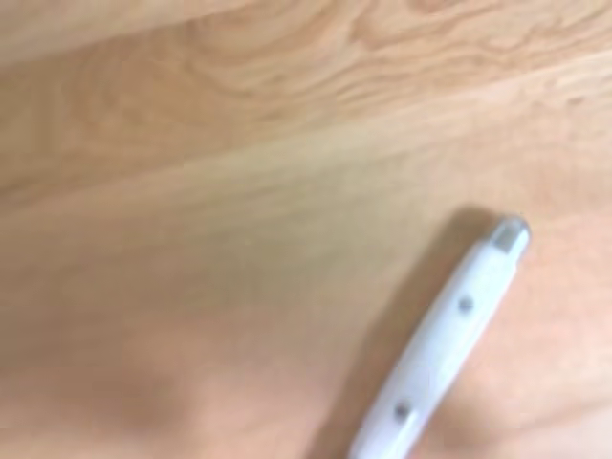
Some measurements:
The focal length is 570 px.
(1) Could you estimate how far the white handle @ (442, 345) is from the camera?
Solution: It's 7.1 in away.
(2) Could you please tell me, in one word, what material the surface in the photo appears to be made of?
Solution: Wood
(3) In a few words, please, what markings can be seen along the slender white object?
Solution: Small dark round spots
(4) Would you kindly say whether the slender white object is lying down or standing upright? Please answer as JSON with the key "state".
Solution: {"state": "lying down"}
